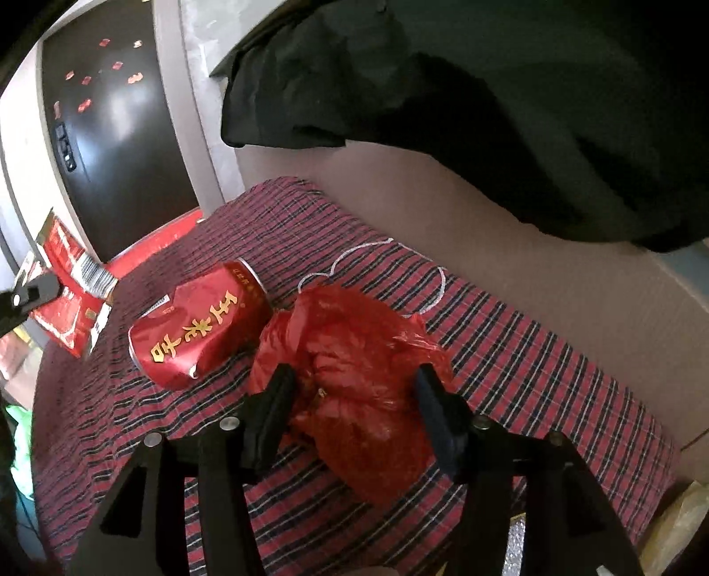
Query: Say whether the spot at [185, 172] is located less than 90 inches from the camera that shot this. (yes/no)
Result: yes
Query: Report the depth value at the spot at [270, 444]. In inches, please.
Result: 2.8 inches
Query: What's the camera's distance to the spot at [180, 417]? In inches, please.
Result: 5.9 inches
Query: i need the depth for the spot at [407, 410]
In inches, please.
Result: 4.0 inches
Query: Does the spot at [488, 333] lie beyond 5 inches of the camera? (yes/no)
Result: yes
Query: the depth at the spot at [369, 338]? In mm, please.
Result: 111 millimeters
